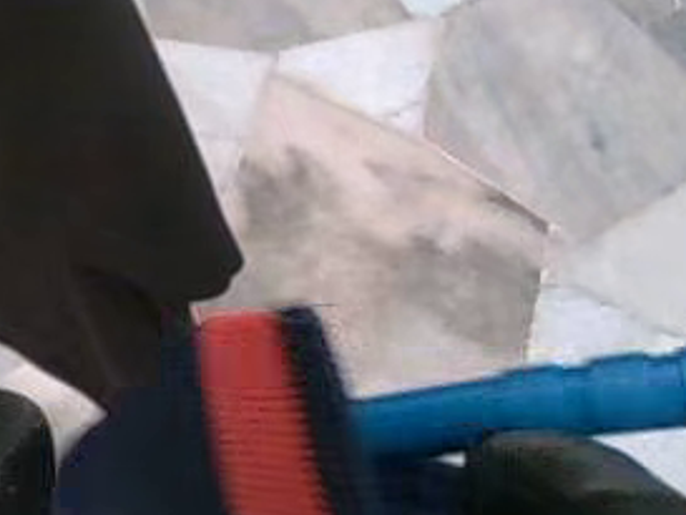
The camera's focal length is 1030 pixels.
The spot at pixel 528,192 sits 108 centimeters from the camera.
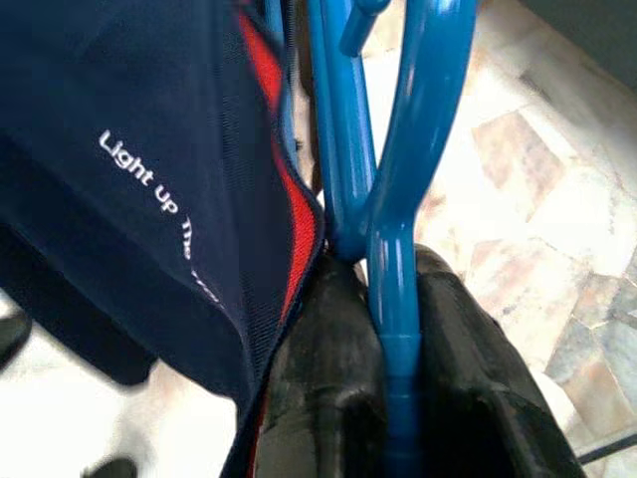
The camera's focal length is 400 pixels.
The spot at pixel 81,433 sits 69 centimeters from the camera.
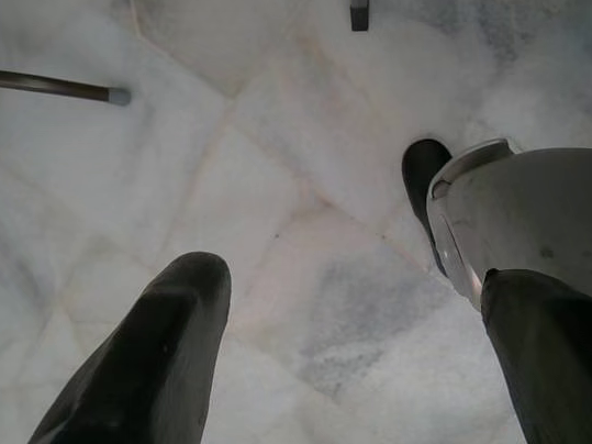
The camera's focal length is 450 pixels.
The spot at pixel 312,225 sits 64 centimeters from the camera.
